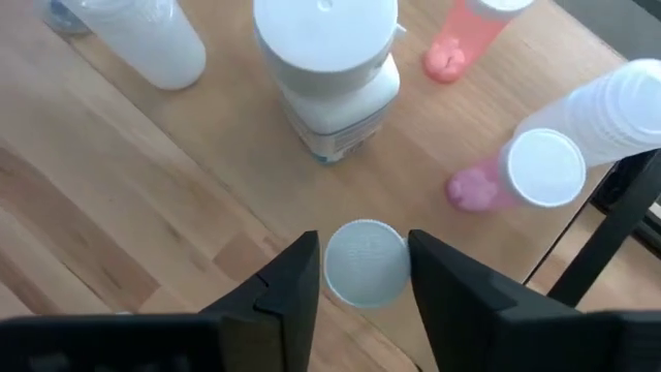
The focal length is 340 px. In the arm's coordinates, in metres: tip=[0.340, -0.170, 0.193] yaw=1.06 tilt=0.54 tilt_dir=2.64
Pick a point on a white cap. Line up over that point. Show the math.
White cap: pixel (362, 262)
Going straight down, the gripper lands at: (369, 243)
Error right in the image ≈ -0.003 m
Error up in the image ≈ -0.006 m
Image right, in the arm's axes = (cos(yaw), sin(yaw)) = (cos(1.06), sin(1.06)) = (0.489, 0.872)
Image up, in the arm's axes = (-sin(yaw), cos(yaw)) = (-0.872, 0.489)
Move = error right × image right + error up × image up = -0.003 × (0.489, 0.872) + (-0.006) × (-0.872, 0.489) = (0.004, -0.006) m
New position = tip + move = (0.340, -0.170) + (0.004, -0.006) = (0.344, -0.176) m
Distance to move = √(0.004² + (-0.006)²) = 0.007 m
Lined up to begin with (within 0.02 m)? 0.007 < 0.02, so yes
